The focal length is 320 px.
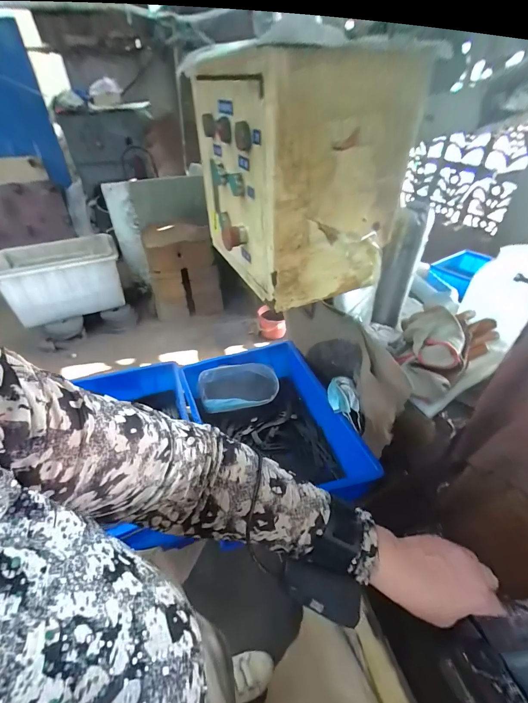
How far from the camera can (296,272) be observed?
0.460m

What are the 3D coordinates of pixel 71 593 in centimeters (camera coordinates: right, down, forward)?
(-9.2, 11.5, 15.1)

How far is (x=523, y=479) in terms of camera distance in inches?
15.13

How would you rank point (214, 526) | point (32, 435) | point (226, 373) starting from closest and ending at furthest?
1. point (32, 435)
2. point (214, 526)
3. point (226, 373)

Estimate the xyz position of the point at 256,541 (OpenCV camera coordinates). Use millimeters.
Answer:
(-7, 177, 296)

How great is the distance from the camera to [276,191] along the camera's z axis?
1.235ft

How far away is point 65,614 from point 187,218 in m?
2.250

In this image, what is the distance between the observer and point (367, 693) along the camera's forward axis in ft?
1.243

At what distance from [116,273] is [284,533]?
2.158 meters

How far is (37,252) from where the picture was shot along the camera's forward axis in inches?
76.11

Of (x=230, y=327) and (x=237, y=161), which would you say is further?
(x=230, y=327)

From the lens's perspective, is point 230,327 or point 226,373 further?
point 230,327

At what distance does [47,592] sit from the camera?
0.144 metres

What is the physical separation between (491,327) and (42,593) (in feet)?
2.206

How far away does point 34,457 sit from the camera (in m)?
0.163

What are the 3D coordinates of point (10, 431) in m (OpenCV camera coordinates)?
(-0.122, 0.039, 0.152)

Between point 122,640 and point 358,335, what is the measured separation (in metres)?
0.519

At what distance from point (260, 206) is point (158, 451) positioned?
35.2 cm

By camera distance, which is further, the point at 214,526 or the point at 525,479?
the point at 525,479

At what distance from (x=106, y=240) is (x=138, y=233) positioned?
0.799 feet

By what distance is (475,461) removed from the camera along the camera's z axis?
434 millimetres

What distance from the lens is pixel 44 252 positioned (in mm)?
1952

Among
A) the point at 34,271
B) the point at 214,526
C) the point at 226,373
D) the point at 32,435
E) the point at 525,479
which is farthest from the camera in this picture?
the point at 34,271
